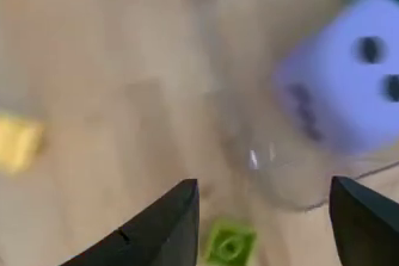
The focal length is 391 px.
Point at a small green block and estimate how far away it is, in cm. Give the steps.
Pixel: (231, 246)
Edge pixels: (209, 240), (252, 252)
Span in pixels = sqrt((252 - 209)^2 + (252 - 240)^2) = 45 px
Physical span: about 3.1 cm
Depth = focal length * physical span / span in pixels = 391 * 3.1 / 45 = 26.9 cm
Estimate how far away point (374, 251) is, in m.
0.079
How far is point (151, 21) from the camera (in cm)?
29.0
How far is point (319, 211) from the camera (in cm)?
30.7
